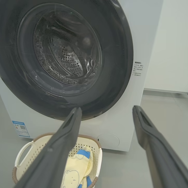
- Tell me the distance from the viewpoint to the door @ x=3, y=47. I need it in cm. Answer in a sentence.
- The door @ x=3, y=47 sits 44.1 cm from the camera.
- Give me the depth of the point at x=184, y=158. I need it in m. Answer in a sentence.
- The point at x=184, y=158 appears at a camera distance of 0.600 m.
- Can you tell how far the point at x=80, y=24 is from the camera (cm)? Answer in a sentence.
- The depth of the point at x=80, y=24 is 38.8 cm.
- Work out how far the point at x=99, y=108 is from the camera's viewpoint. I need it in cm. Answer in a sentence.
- The point at x=99, y=108 lies at roughly 45.5 cm from the camera.
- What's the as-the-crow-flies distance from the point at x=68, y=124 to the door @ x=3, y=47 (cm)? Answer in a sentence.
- Measured in 3D, the distance from the point at x=68, y=124 to the door @ x=3, y=47 is 47.4 cm.
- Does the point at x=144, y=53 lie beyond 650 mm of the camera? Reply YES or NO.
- NO
